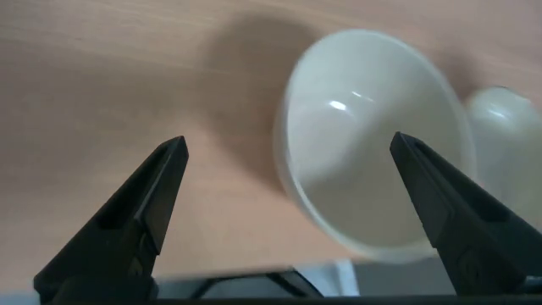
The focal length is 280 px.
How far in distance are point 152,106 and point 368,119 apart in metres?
0.176

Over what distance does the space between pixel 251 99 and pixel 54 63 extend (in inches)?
5.24

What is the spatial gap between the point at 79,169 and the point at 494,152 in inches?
16.09

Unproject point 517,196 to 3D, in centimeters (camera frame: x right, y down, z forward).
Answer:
(28.6, 4.7, 31.4)

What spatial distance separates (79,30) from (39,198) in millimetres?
114

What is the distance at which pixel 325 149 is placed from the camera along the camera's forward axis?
233 mm

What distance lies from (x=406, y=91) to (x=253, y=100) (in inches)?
4.91

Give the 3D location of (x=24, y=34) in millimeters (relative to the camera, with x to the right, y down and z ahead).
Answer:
(-156, -78, 173)

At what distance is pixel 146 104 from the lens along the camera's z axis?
19.0cm

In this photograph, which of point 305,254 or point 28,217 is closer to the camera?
point 28,217

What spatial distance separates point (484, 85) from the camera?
1.129 feet

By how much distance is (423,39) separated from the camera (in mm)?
319

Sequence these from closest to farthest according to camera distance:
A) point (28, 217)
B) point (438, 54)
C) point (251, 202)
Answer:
point (28, 217) → point (251, 202) → point (438, 54)

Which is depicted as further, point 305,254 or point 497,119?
point 497,119

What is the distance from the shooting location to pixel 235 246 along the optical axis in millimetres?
210

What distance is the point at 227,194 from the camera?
20.8cm

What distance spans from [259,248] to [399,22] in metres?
0.290

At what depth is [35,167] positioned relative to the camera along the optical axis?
15.9 cm

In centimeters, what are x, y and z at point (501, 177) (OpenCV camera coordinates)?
(26.7, 2.4, 31.3)

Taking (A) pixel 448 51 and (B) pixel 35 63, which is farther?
(A) pixel 448 51

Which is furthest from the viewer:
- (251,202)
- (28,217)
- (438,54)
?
(438,54)

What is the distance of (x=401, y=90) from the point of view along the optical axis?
22.4 centimetres

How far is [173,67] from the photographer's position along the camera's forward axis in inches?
8.00
